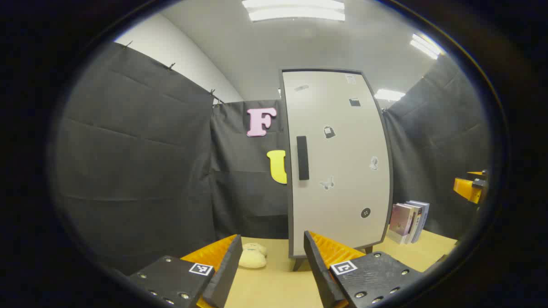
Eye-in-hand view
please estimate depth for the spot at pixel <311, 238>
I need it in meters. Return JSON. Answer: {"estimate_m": 0.11}
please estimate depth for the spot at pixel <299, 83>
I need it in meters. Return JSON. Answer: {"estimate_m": 0.54}
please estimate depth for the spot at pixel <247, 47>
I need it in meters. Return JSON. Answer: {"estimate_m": 1.76}
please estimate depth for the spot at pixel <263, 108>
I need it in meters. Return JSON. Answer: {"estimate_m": 1.46}
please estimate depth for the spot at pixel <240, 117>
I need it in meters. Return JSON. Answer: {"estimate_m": 1.41}
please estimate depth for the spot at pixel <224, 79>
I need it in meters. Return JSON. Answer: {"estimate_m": 2.45}
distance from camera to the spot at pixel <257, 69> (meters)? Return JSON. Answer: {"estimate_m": 2.37}
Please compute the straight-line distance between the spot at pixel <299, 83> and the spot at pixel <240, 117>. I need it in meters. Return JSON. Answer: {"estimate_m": 0.98}
